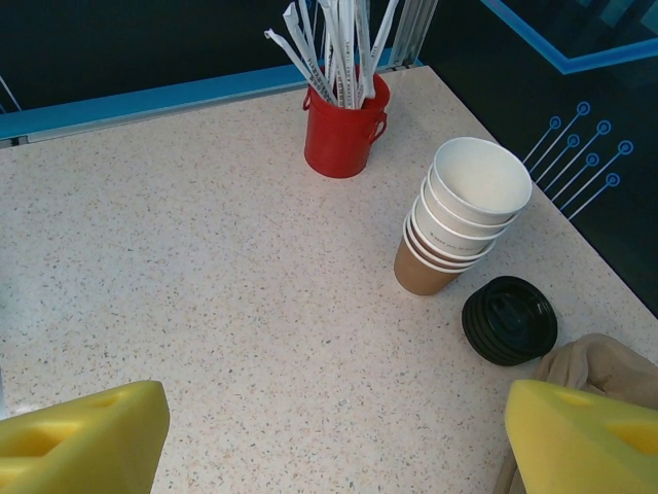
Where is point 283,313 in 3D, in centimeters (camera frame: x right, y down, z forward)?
(-5.2, 6.8, 44.3)

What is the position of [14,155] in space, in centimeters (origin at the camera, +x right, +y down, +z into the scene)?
(-39.7, -12.0, 50.0)

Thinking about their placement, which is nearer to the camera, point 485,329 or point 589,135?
point 485,329

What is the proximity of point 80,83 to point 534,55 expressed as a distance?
640 mm

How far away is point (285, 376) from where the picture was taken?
1.340ft

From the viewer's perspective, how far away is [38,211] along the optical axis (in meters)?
0.465

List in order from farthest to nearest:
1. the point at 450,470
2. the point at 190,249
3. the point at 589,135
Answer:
the point at 589,135 → the point at 190,249 → the point at 450,470

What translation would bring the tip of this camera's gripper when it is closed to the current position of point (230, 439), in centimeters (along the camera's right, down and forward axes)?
(-9.4, 14.0, 27.7)

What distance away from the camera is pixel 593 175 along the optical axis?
0.531m

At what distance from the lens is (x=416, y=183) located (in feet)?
1.886

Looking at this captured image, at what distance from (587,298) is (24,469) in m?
0.591

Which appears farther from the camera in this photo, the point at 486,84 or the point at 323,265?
the point at 486,84

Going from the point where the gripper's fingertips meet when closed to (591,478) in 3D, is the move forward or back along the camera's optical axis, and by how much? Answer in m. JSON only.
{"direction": "back", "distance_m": 0.029}

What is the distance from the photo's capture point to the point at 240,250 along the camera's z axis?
47.7 cm

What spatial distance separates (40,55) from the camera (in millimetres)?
514

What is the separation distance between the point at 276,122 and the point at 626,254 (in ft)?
1.691

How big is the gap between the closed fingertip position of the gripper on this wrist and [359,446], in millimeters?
329

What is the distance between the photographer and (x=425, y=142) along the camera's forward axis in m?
0.624

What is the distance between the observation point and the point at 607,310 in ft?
1.667

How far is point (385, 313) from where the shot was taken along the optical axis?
461 mm

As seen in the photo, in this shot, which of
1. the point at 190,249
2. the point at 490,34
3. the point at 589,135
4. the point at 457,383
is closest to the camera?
the point at 457,383

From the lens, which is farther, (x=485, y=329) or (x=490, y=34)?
(x=490, y=34)

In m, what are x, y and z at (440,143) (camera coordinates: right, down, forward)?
(0.172, -0.168, 0.628)

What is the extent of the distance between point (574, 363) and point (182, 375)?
36.5 centimetres

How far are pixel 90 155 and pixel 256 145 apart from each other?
214 mm

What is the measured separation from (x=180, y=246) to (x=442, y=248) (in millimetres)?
294

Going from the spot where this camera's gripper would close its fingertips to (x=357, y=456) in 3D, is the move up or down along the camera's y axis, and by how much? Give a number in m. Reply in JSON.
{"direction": "down", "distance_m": 0.159}
